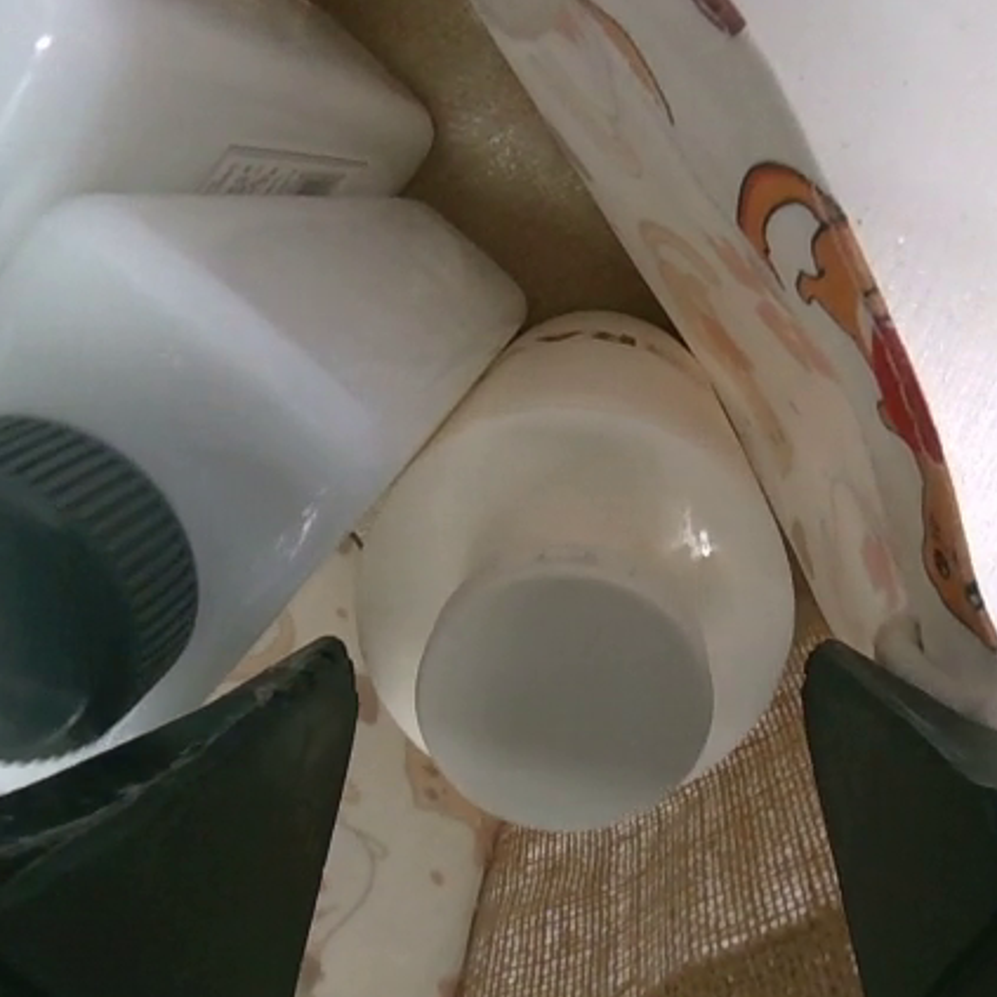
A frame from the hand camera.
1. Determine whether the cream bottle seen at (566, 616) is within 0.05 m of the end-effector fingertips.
yes
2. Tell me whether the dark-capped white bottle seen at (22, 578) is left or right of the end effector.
Left for the dark-capped white bottle seen at (22, 578).
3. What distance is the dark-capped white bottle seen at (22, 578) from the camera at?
I'd estimate 0.088 m.
